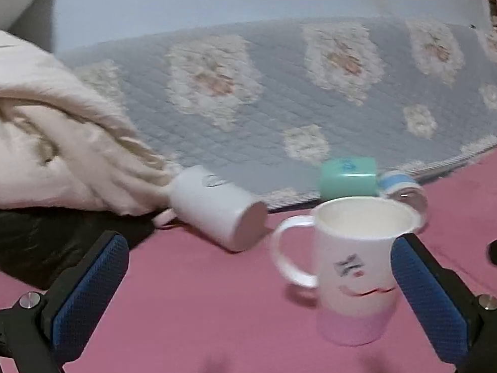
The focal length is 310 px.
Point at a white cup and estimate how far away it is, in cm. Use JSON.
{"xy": [227, 213], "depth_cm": 35.6}
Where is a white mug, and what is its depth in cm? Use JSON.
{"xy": [344, 297], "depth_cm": 19.4}
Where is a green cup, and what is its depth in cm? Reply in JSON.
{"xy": [344, 177], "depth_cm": 45.9}
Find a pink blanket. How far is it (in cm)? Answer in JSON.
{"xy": [204, 361], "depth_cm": 19.1}
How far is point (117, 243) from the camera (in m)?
0.100
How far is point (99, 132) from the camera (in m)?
0.386
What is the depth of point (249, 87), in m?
0.632
